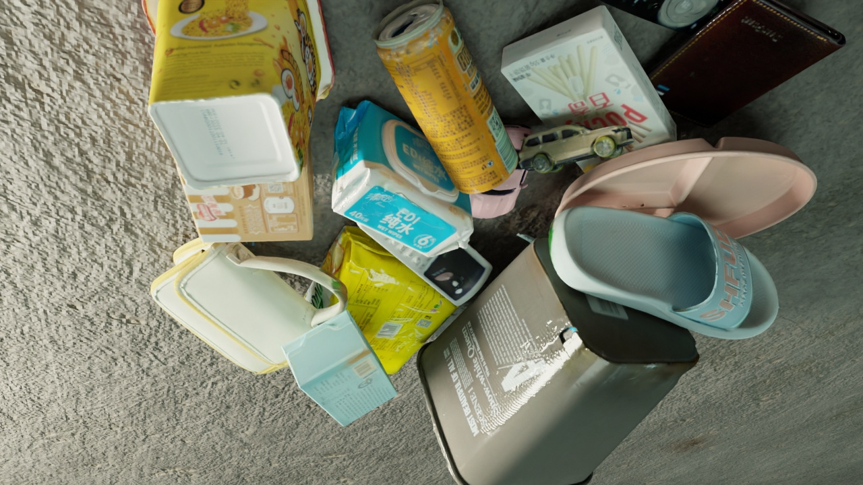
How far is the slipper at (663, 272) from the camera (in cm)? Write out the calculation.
Edges: (552, 223), (778, 303)
True size parallel to the image plane ≈ 21.9 cm
Size in pixels = sqrt((778 - 552)^2 + (303 - 223)^2) = 240 px
Focal length ≈ 620 px
Distance = focal length * true size / size in pixels = 620 * 21.9 / 240 = 56.6 cm
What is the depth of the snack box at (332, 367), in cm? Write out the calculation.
Edges: (311, 328), (363, 415)
True size parallel to the image plane ≈ 10.7 cm
Size in pixels = sqrt((363 - 311)^2 + (415 - 328)^2) = 101 px
Distance = focal length * true size / size in pixels = 620 * 10.7 / 101 = 65.7 cm
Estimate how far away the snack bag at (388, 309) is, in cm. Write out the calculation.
Edges: (327, 251), (424, 342)
True size parallel to the image plane ≈ 15.5 cm
Size in pixels = sqrt((424 - 327)^2 + (342 - 251)^2) = 133 px
Distance = focal length * true size / size in pixels = 620 * 15.5 / 133 = 72.3 cm
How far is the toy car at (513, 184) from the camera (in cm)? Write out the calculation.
Edges: (529, 128), (481, 218)
True size parallel to the image plane ≈ 9.5 cm
Size in pixels = sqrt((529 - 481)^2 + (218 - 128)^2) = 102 px
Distance = focal length * true size / size in pixels = 620 * 9.5 / 102 = 57.7 cm
